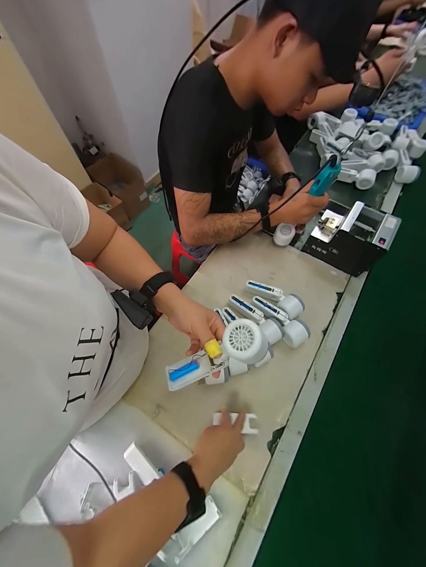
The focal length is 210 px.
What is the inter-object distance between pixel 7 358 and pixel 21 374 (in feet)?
0.066

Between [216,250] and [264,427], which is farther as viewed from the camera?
[216,250]

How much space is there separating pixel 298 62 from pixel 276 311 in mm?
530

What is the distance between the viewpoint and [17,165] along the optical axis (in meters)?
0.187

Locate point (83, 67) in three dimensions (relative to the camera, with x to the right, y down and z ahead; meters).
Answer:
(-0.675, -1.126, 1.115)

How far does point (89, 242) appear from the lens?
34.0 cm

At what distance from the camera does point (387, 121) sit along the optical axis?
2.873 ft

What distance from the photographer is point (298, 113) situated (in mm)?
993

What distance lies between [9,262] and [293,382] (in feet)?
1.881

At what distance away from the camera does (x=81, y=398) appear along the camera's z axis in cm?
23.5

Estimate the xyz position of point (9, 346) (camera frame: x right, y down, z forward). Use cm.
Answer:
(-16.6, 5.2, 17.5)

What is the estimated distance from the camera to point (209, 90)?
0.506 metres

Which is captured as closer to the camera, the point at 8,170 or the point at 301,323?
the point at 8,170

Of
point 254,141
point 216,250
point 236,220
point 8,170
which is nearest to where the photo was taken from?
point 8,170

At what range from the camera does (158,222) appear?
1.613 m

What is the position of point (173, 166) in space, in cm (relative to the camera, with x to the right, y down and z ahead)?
(-11.7, -34.9, 63.6)

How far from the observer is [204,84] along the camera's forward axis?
1.616ft

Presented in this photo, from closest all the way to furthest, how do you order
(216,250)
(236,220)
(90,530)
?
(90,530)
(236,220)
(216,250)

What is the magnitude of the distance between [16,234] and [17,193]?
3.6cm

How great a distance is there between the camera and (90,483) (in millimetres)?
434

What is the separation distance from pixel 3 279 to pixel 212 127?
2.010 feet

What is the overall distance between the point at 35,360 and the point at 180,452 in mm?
410

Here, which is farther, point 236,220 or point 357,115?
point 357,115
